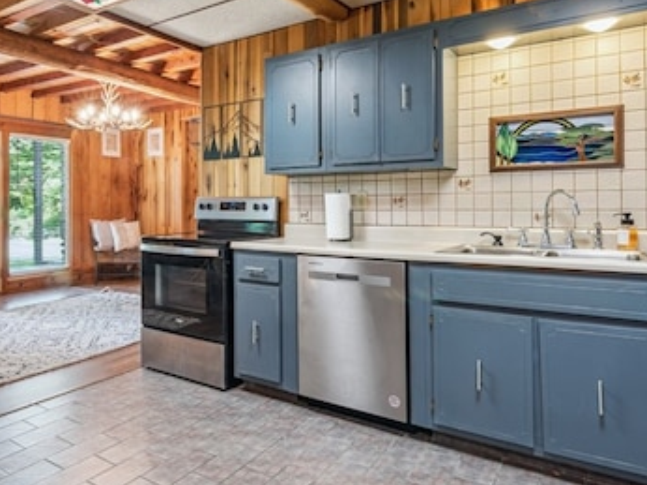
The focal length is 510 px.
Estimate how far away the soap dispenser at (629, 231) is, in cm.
241.8
